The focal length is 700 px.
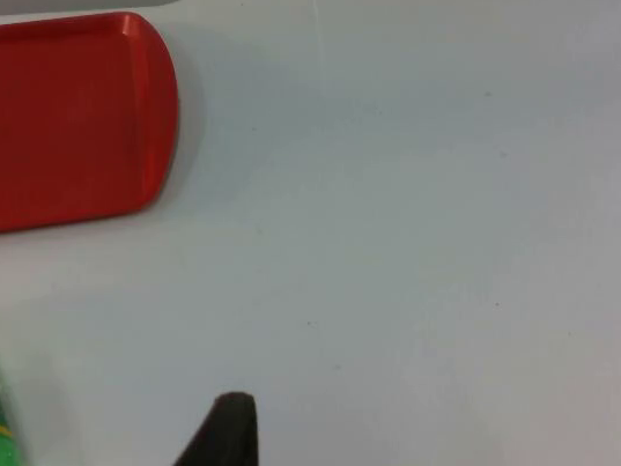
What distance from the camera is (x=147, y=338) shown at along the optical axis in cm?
45.5

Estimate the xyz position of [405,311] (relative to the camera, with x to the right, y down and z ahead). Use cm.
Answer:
(6.3, 5.2, 46.9)

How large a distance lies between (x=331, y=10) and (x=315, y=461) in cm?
46.3

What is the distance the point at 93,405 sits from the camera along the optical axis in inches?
16.69

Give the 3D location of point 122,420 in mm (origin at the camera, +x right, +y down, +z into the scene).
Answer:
(-113, 112, 417)

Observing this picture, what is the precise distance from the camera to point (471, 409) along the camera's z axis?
423 mm

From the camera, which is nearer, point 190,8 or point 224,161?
point 224,161

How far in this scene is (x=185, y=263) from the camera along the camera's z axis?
49.6 cm

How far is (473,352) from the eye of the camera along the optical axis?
449 millimetres

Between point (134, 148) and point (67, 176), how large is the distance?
0.057 metres

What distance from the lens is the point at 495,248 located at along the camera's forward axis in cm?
50.4

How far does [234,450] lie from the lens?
91mm

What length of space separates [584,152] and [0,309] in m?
0.450

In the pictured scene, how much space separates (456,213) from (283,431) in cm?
21.3

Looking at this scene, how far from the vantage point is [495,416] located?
1.378 ft

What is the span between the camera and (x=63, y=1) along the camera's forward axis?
728 millimetres

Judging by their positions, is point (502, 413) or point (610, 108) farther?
point (610, 108)

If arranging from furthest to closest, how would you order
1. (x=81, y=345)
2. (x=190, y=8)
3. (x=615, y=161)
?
(x=190, y=8) > (x=615, y=161) > (x=81, y=345)

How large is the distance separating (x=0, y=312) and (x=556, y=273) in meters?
0.377

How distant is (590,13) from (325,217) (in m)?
0.368

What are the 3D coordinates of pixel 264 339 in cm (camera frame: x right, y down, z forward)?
(-3.0, 6.9, 45.5)

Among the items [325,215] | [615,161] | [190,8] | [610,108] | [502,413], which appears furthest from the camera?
[190,8]
